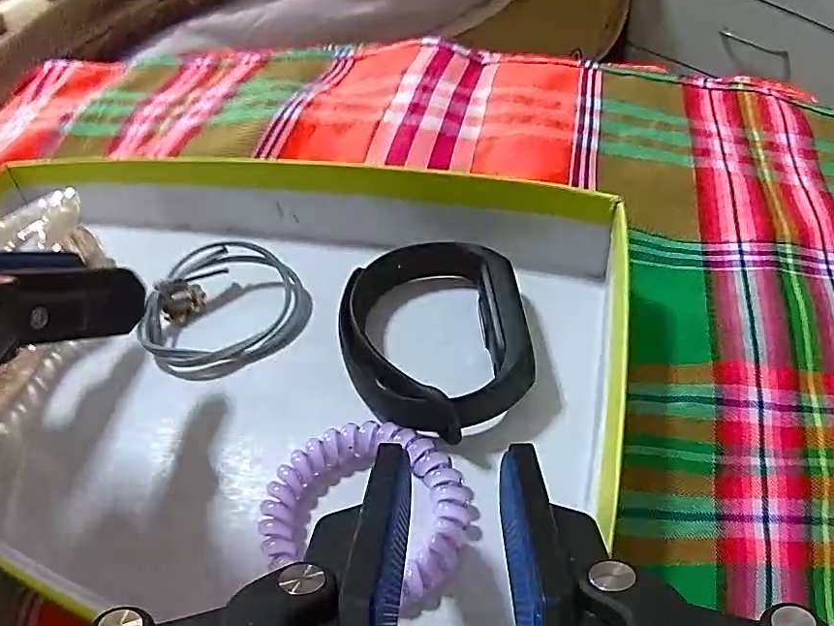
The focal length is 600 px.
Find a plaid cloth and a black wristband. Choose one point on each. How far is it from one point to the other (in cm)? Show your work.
Plaid cloth: pixel (818, 450), depth: about 15.2 cm
Black wristband: pixel (403, 401), depth: about 15.5 cm
Gap across the image: about 12.4 cm
Depth gap = 15.5 - 15.2 = 0.3 cm
Total distance = sqrt(gap across the image^2 + depth gap^2) = sqrt(12.4^2 + 0.3^2) = 12.4 cm
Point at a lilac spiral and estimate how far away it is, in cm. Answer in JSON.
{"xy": [349, 445], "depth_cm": 15.7}
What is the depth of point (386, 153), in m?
0.239
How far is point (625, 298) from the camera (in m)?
0.151
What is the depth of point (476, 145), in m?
0.245
